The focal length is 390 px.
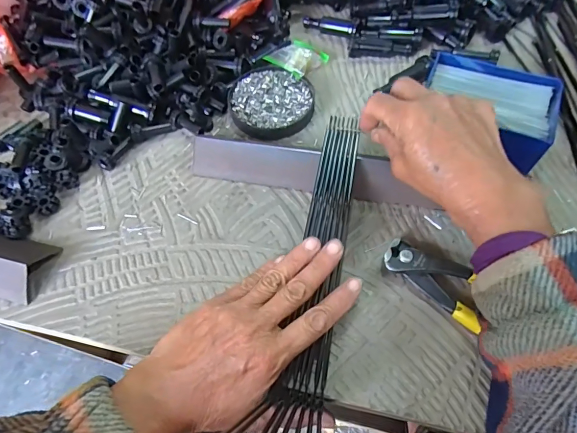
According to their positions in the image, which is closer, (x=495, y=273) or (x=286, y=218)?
(x=495, y=273)

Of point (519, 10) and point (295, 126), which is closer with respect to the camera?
point (295, 126)

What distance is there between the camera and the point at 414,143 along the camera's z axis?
0.265 meters

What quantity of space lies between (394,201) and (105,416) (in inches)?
10.21

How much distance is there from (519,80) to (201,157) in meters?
0.295

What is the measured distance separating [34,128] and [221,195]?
212mm

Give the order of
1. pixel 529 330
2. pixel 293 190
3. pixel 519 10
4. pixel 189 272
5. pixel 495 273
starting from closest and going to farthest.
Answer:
pixel 529 330
pixel 495 273
pixel 189 272
pixel 293 190
pixel 519 10

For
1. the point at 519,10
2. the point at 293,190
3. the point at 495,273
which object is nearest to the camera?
the point at 495,273

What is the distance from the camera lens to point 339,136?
333mm

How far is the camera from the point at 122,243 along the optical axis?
32.6cm

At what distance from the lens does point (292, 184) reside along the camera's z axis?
35.3 cm

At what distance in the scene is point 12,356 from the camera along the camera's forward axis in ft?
3.615

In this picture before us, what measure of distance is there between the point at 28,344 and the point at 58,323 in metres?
1.044

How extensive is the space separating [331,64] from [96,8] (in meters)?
0.248

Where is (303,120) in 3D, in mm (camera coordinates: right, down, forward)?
(15, -93, 382)

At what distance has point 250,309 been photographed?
0.862 feet

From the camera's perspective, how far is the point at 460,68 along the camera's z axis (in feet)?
1.197

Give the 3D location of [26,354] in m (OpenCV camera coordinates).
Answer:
(-0.738, 0.390, 1.104)

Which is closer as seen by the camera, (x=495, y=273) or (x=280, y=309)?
(x=495, y=273)

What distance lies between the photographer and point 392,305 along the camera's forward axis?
29.1cm

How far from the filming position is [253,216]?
334 mm

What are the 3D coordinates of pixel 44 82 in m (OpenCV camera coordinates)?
(-0.260, -0.144, 0.418)

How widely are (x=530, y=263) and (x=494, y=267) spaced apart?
0.019 m
